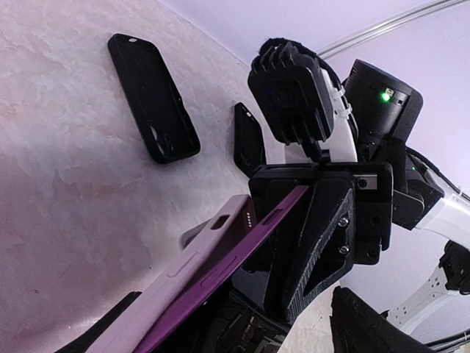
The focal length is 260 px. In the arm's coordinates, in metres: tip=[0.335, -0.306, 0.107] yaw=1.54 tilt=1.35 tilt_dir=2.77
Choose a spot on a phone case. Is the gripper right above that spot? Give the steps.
Phone case: pixel (167, 130)
Where the gripper would land: (239, 305)
Gap right in the image ≈ 0.007 m (measured in the arm's xy plane; from this camera angle, the point appears left of the landing spot)
Gap up in the image ≈ 0.181 m
Image right, in the arm's axes = (cos(yaw), sin(yaw)) = (cos(1.54), sin(1.54)) = (0.031, 1.000)
Image up, in the arm's axes = (-sin(yaw), cos(yaw)) = (-1.000, 0.031)
Move = gap right * image right + gap up * image up = 0.007 * (0.031, 1.000) + 0.181 * (-1.000, 0.031) = (-0.181, 0.013) m
Target = tip + move = (0.335, -0.306) + (-0.181, 0.013) = (0.154, -0.293) m
Length of the move = sqrt((-0.181)^2 + 0.013^2) = 0.181 m
Lined up (within 0.02 m)? 0.181 >= 0.02, so no
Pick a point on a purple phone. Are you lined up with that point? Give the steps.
Purple phone: pixel (204, 286)
Where the gripper would land: (239, 305)
Gap right in the image ≈ -0.028 m
Gap up in the image ≈ -0.001 m
Image right, in the arm's axes = (cos(yaw), sin(yaw)) = (cos(1.54), sin(1.54)) = (0.031, 1.000)
Image up, in the arm's axes = (-sin(yaw), cos(yaw)) = (-1.000, 0.031)
Move = gap right * image right + gap up * image up = -0.028 * (0.031, 1.000) + (-0.001) * (-1.000, 0.031) = (0.000, -0.028) m
Target = tip + move = (0.335, -0.306) + (0.000, -0.028) = (0.335, -0.334) m
Length of the move = sqrt(0.000^2 + (-0.028)^2) = 0.028 m
Lined up (within 0.02 m)? 0.028 >= 0.02, so no
